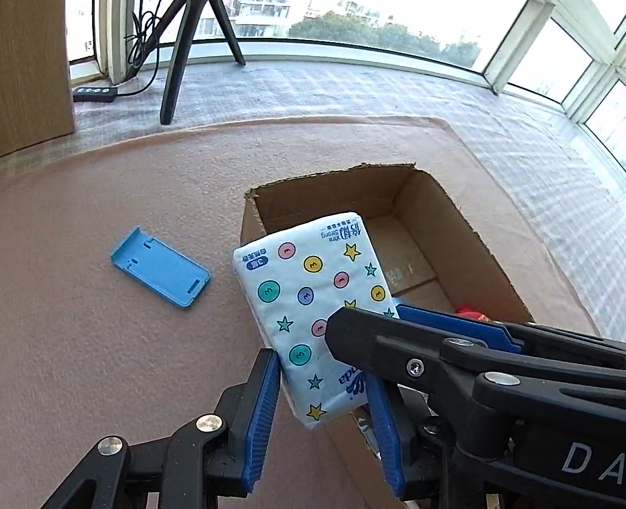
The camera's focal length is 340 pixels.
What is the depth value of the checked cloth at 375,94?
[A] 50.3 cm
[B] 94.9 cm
A
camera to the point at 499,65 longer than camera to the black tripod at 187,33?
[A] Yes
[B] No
A
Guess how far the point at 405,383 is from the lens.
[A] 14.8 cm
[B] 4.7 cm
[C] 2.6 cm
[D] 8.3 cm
D
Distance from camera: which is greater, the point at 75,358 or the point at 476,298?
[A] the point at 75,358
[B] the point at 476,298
B
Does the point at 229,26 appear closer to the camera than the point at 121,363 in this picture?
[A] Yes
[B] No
B
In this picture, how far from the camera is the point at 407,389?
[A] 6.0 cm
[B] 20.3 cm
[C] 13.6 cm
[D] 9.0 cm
D
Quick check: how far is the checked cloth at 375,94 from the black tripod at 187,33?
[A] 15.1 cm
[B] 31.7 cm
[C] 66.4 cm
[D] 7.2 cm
B
